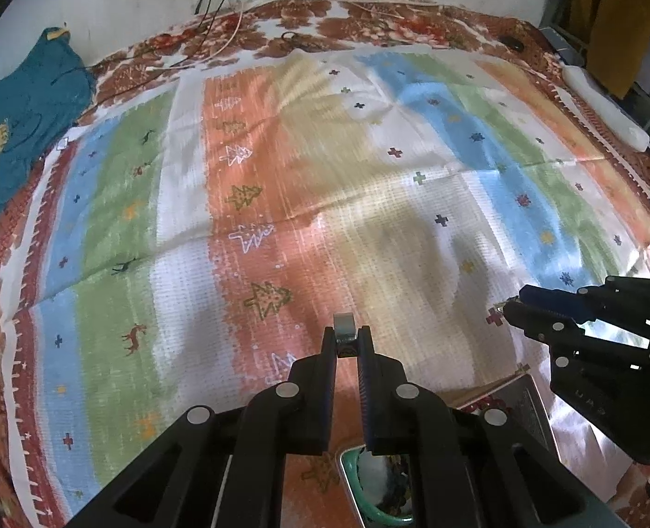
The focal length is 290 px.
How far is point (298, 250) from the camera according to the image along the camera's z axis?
267mm

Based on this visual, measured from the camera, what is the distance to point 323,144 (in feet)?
1.101

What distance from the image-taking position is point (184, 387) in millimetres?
200

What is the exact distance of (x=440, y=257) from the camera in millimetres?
264

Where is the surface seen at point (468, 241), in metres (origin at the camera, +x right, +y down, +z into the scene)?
(0.149, -0.024, 0.270)

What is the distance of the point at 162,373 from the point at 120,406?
0.205 ft

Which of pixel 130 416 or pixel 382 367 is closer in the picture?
pixel 382 367

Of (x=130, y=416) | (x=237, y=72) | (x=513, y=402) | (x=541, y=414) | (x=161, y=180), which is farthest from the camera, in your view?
(x=237, y=72)

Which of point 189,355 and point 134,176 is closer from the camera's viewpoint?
point 189,355

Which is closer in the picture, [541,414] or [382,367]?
[382,367]

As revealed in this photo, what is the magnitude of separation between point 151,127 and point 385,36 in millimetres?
602

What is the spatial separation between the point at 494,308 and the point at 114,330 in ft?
1.214

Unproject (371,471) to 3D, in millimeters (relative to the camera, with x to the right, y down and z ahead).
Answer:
(32, 159, 175)

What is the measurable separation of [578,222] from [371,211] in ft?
1.055

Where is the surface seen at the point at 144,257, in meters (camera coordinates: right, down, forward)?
(-0.187, -0.007, 0.253)

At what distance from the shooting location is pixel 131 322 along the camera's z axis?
22.5 cm

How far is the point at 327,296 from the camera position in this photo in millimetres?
249

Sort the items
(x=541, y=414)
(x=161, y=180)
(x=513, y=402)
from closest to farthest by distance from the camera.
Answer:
(x=541, y=414) → (x=513, y=402) → (x=161, y=180)

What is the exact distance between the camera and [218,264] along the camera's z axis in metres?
0.251

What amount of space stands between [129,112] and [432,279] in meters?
0.600

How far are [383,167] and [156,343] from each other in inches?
11.85

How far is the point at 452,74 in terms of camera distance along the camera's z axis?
47.1 cm

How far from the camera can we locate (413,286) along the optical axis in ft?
0.826
